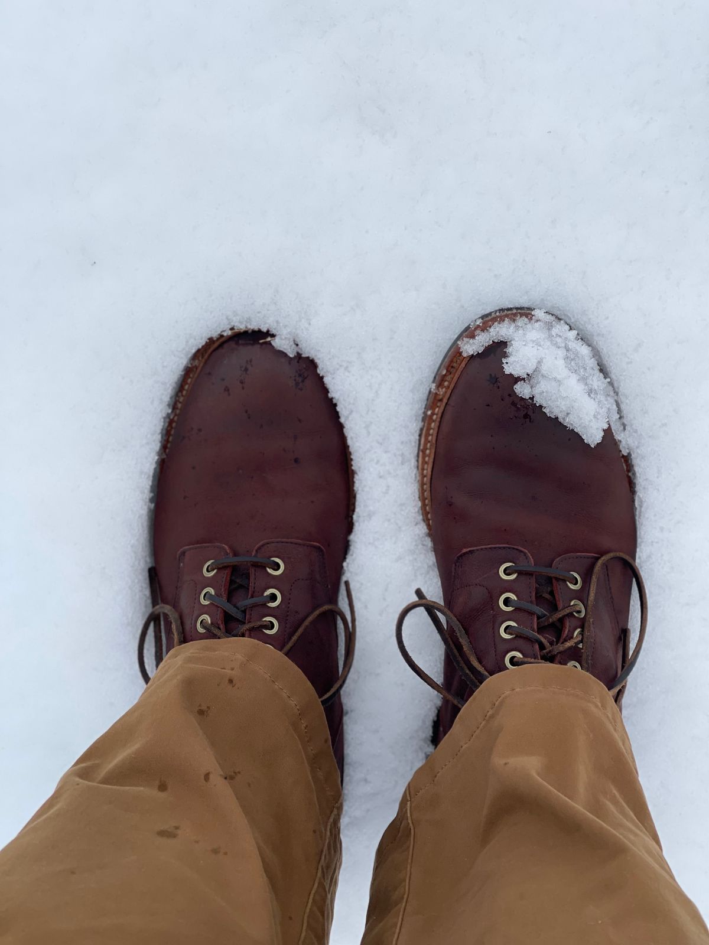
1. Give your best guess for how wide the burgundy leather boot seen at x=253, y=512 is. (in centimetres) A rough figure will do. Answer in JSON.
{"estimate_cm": 11}
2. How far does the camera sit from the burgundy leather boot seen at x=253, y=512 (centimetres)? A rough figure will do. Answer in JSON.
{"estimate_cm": 47}
